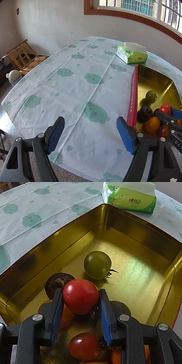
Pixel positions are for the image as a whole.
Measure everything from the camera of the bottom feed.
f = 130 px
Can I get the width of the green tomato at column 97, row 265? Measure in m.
0.037 m.
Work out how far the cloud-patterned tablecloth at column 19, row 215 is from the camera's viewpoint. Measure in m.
0.288 m.
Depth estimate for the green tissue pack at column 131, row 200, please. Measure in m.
0.280 m.
